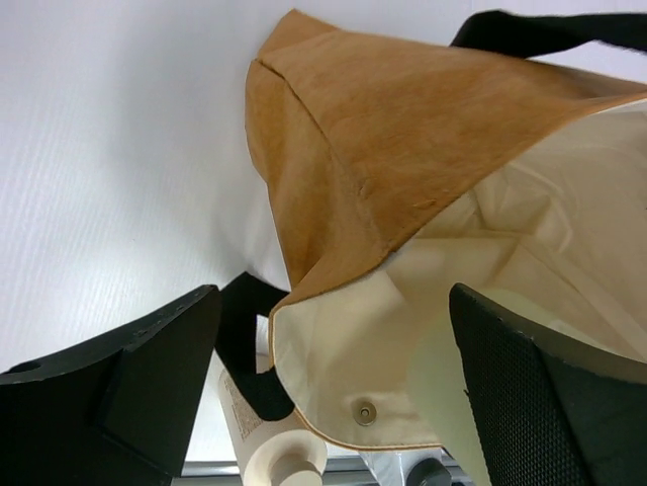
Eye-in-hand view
From the tips of the fingers, how far forward along the approach axis is the canvas bag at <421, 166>?

2.3 centimetres.

What lateral correction lines the TCP up with the canvas bag?
a: left by 3.0 centimetres
b: right by 3.0 centimetres

b: right by 3.0 centimetres

Right or left: which way to slide the gripper toward the black handle at <266, 387>?
a: left
b: right

a: left

hmm, the white bottle at <277, 453>... left of my hand or right?
a: right
b: left

b: left

